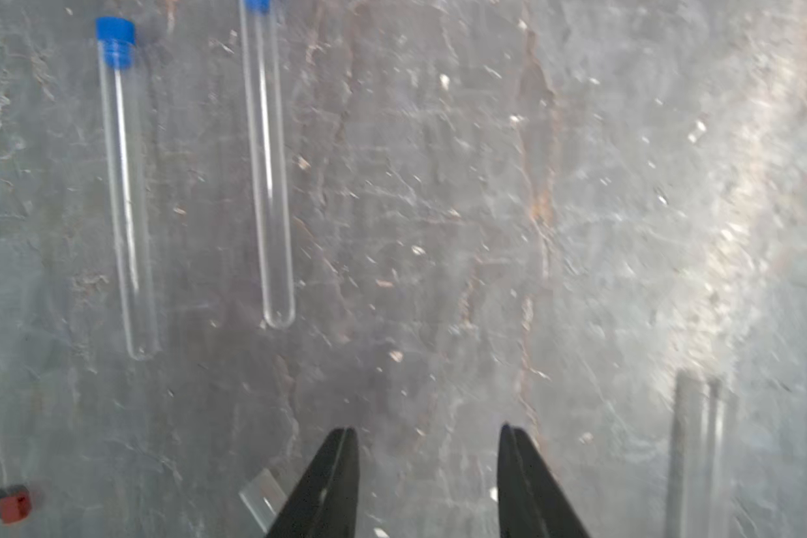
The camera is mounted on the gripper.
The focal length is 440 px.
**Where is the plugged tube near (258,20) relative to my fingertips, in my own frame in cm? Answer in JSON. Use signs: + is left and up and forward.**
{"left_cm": 8.0, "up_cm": 6.9, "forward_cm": 16.3}

